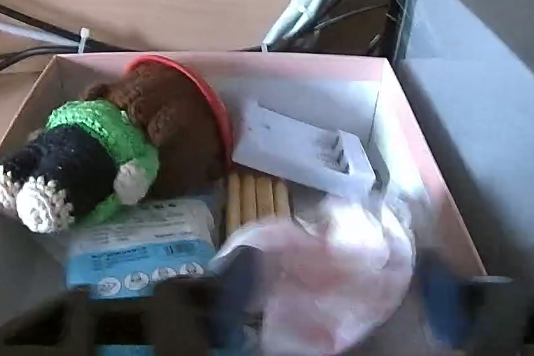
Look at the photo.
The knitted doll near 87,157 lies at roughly 169 millimetres from the camera.
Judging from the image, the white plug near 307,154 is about 75 millimetres long.
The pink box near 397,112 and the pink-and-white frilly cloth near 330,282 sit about 141 millimetres from each other.
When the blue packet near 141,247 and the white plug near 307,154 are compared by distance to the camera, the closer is the blue packet.
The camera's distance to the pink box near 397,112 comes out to 253 millimetres.
